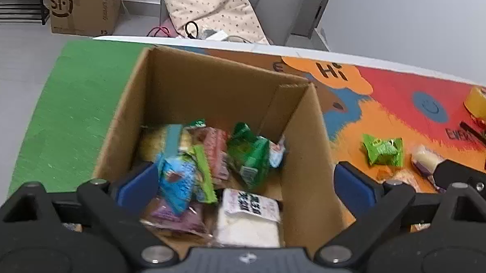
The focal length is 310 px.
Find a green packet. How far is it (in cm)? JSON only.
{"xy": [250, 153], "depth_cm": 24.8}
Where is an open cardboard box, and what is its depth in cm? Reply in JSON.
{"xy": [307, 147], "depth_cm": 24.7}
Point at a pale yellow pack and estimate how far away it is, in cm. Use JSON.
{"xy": [154, 143], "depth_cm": 25.7}
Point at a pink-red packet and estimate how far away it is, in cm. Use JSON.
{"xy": [216, 151], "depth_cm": 27.4}
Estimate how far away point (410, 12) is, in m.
1.258
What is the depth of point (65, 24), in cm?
146.7
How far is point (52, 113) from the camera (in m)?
0.288
